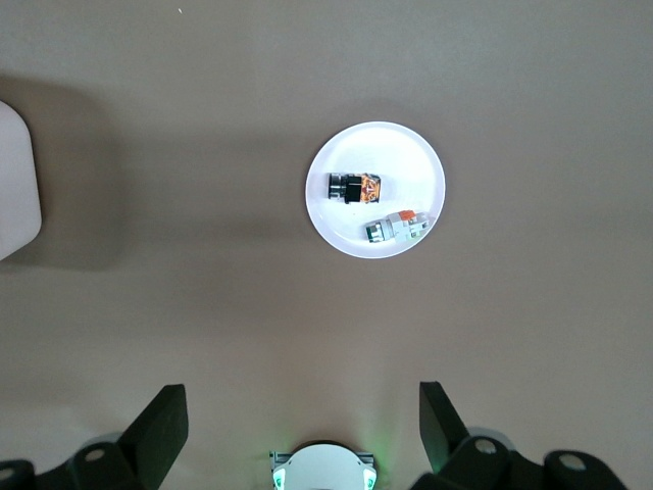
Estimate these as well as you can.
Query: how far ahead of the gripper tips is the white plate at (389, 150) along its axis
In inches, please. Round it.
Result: approximately 15 inches
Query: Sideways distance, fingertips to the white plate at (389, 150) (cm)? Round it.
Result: 9 centimetres right
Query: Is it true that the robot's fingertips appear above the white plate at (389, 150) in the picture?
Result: no
